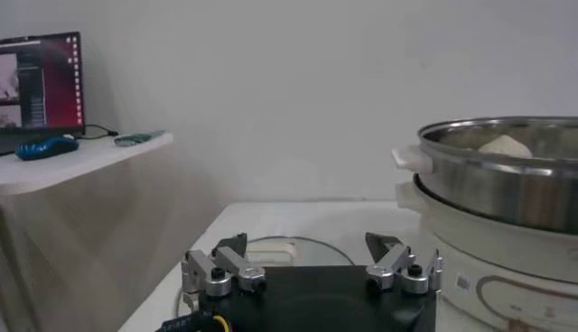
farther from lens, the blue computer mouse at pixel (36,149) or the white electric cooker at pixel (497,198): The blue computer mouse
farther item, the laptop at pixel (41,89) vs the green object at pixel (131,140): The laptop
